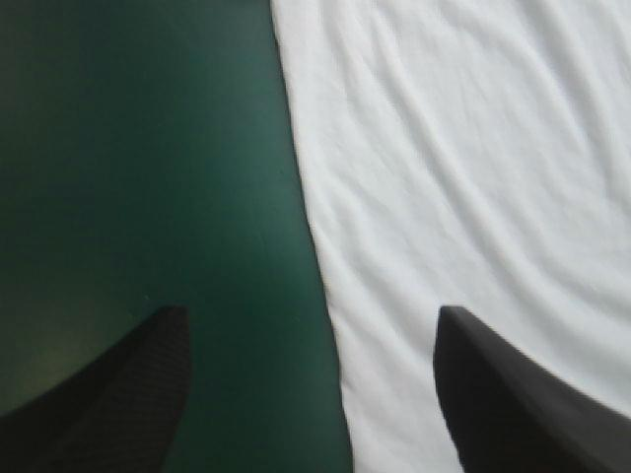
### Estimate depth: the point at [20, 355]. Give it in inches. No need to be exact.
11 in

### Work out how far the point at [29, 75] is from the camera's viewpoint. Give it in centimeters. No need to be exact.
29 cm

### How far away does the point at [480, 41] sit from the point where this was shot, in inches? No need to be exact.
12 in

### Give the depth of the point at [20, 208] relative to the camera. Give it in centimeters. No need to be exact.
28 cm

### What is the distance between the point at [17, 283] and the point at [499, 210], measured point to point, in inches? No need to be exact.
11 in

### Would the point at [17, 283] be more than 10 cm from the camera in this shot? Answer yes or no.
Yes

